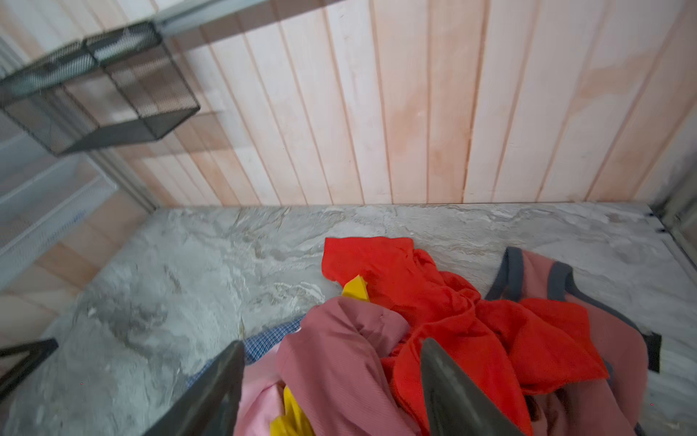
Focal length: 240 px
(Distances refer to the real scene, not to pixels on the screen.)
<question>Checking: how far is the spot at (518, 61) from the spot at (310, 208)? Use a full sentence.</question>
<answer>The spot at (518, 61) and the spot at (310, 208) sit about 42.4 centimeters from each other.</answer>
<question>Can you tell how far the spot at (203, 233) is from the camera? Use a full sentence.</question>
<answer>Seen from the camera, the spot at (203, 233) lies at a depth of 61.9 centimeters.</answer>
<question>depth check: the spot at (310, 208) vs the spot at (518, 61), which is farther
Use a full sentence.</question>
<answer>Between the spot at (310, 208) and the spot at (518, 61), the one lying at greater depth is the spot at (310, 208).</answer>
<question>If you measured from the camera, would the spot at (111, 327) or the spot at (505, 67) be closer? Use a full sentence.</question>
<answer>Between the spot at (111, 327) and the spot at (505, 67), the lens is nearest to the spot at (505, 67).</answer>
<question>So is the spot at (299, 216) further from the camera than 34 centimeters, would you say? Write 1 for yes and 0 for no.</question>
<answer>1</answer>
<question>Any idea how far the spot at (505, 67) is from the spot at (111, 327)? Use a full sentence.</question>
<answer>A straight line from the spot at (505, 67) to the spot at (111, 327) would be 80.7 centimeters long.</answer>
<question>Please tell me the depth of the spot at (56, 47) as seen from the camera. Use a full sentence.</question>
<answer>The spot at (56, 47) lies at roughly 49.2 centimeters from the camera.</answer>
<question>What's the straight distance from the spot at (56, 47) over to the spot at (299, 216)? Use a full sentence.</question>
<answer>From the spot at (56, 47) to the spot at (299, 216) it is 58.4 centimeters.</answer>
